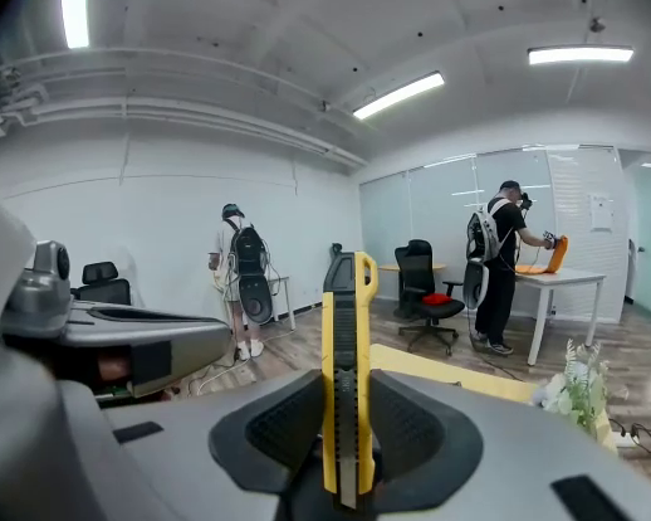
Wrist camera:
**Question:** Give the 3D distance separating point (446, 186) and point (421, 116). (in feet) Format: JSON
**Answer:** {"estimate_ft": 4.9}

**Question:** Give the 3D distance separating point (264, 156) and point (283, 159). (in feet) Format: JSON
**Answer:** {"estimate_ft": 1.2}

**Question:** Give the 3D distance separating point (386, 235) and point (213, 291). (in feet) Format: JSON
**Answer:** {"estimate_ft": 10.4}

